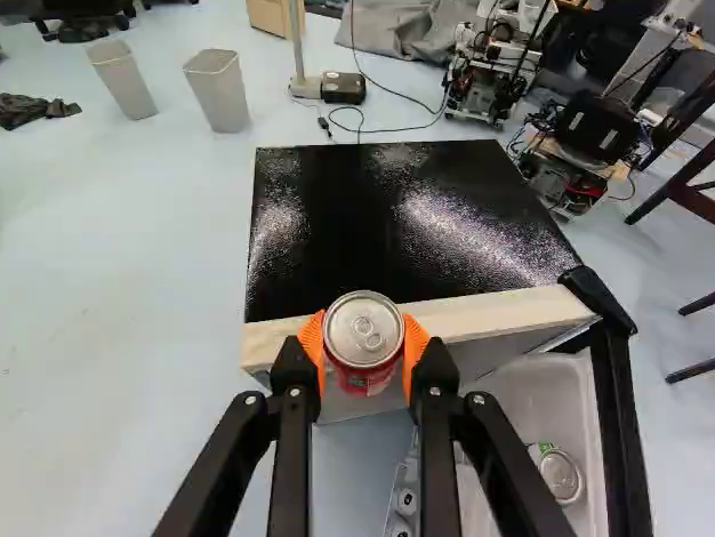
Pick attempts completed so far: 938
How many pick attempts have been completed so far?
So far, 938 pick attempts have been completed.
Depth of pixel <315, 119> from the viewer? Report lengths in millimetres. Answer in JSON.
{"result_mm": 2119}
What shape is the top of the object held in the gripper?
Round
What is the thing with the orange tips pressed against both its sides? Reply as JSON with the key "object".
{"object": "drink can"}
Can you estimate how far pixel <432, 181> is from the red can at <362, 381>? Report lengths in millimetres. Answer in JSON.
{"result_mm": 388}
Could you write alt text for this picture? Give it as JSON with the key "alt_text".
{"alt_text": "A robot gripper holds a drink can in front of a black-topped surface with a pale wooden edge, in a room with a light floor and equipment in the background."}
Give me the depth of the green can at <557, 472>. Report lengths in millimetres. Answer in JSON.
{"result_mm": 283}
